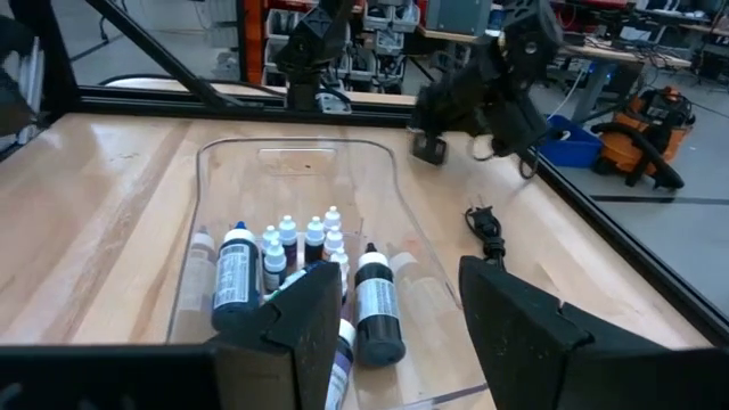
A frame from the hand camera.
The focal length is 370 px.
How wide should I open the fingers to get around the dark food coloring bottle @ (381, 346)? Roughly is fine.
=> 29 millimetres.
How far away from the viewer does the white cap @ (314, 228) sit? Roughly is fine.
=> 326 millimetres.
